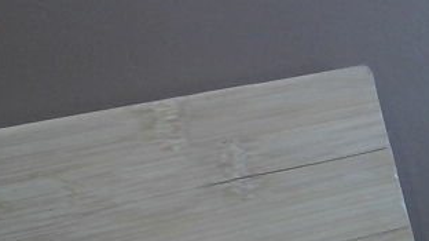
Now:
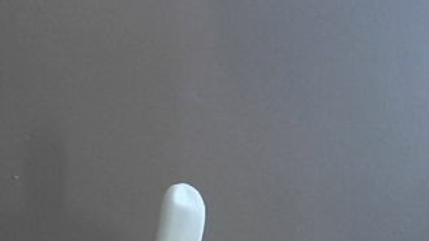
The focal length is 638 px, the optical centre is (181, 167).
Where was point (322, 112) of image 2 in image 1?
out of view
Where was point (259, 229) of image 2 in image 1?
out of view
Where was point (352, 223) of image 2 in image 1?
out of view
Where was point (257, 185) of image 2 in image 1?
out of view
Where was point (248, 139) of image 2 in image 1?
out of view
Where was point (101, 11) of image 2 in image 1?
out of view
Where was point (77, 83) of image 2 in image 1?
out of view
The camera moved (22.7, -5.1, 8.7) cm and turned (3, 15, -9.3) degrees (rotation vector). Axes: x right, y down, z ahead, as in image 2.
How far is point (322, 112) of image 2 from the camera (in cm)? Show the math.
Match in image 1: out of view, so can't triangulate
Depth by eye ≈ 36.7 cm
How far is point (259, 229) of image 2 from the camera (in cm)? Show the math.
Match in image 1: out of view, so can't triangulate
Depth by eye ≈ 33.6 cm
